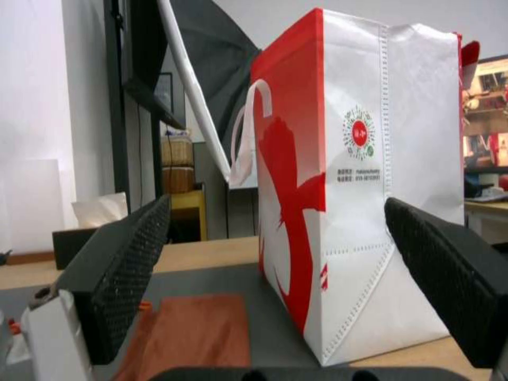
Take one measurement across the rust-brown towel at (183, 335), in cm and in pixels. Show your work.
Real span ≈ 15.2 cm
Opposite edges: (130, 342), (247, 327)
Span in the image = sqrt((247 - 130)^2 + (342 - 327)^2) = 118 px
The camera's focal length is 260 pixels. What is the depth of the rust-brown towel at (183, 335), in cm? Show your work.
Distance = focal length * real span / span in the image = 260 * 15.2 / 118 = 33.5 cm
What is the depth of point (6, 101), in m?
0.80
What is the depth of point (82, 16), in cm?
91.4
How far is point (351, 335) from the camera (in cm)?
27.6
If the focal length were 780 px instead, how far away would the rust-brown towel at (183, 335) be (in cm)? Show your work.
Distance = focal length * real span / span in the image = 780 * 15.2 / 118 = 100.5 cm
